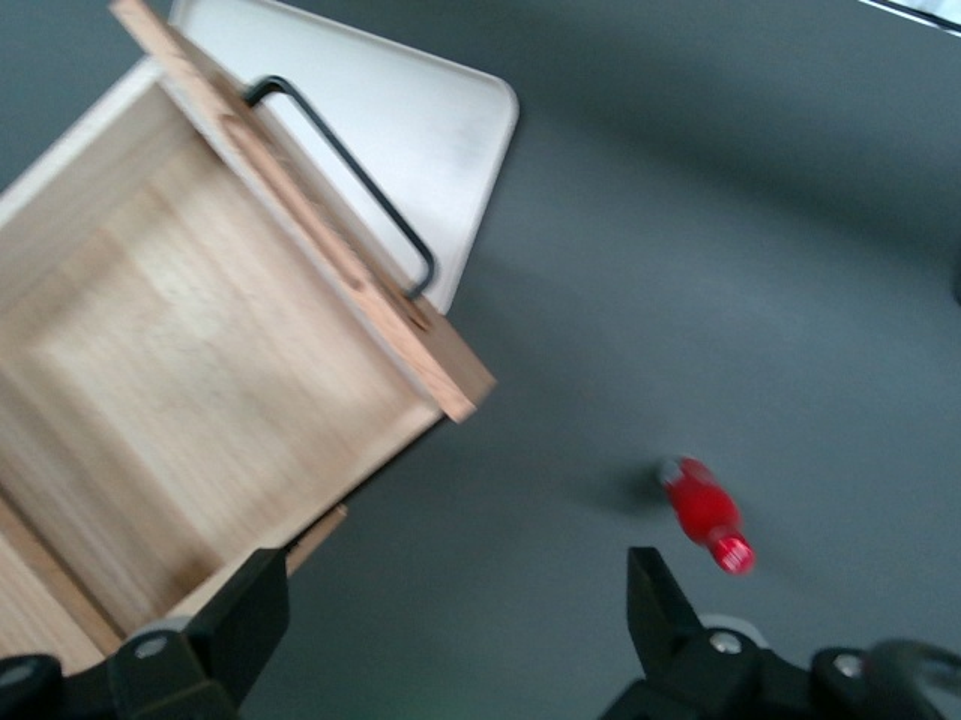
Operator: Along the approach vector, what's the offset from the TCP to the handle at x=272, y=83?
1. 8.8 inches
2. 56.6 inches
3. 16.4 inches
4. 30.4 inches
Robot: 1
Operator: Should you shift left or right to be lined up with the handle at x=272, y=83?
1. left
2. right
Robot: 1
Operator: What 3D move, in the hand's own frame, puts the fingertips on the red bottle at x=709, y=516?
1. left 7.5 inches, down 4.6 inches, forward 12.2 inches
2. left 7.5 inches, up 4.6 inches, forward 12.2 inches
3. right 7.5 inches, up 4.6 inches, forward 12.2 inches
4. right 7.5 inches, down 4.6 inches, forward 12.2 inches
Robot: 4
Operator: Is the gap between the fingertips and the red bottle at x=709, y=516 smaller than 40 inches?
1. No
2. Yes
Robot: 2
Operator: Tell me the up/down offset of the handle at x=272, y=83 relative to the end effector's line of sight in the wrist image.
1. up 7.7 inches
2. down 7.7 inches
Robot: 1
